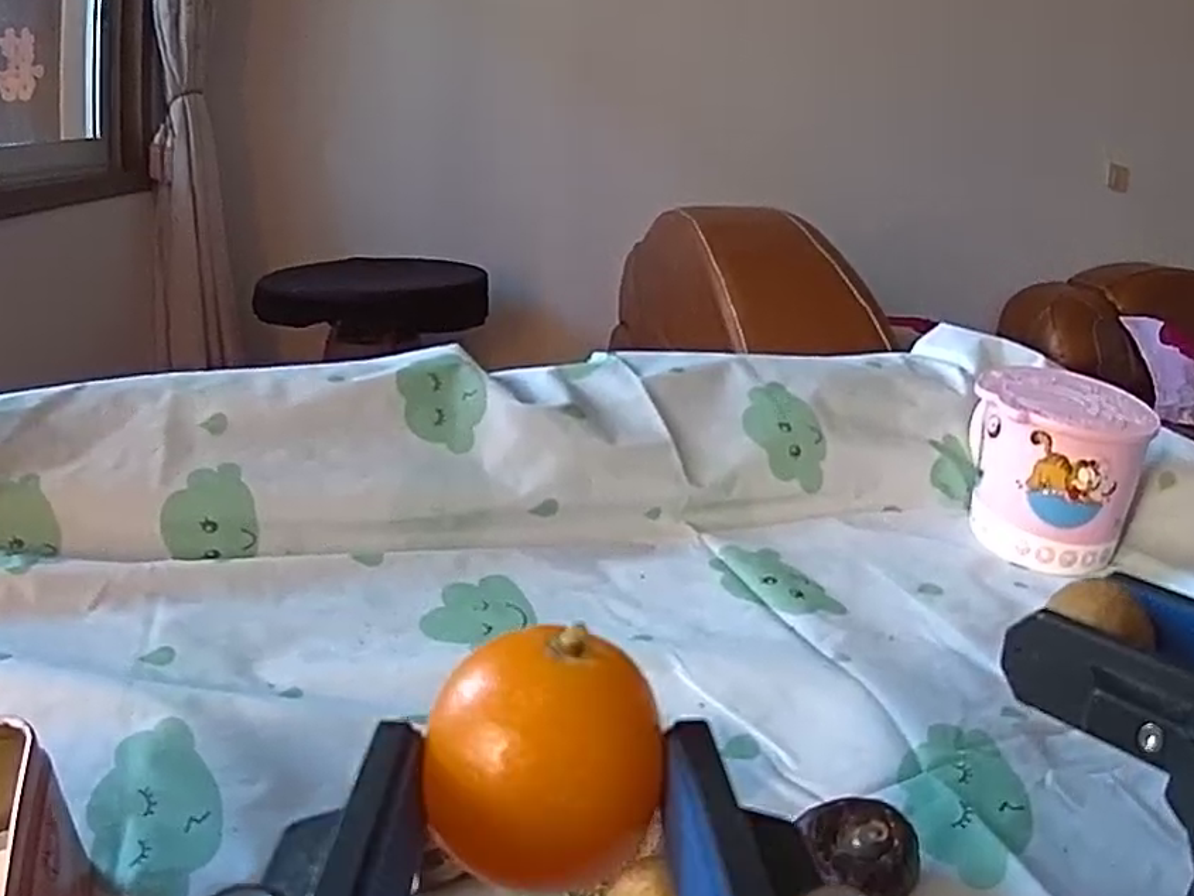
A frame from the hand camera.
How far should the jaws open to grab the small orange fruit located at (546, 762)? Measure in mm.
Answer: Around 32 mm
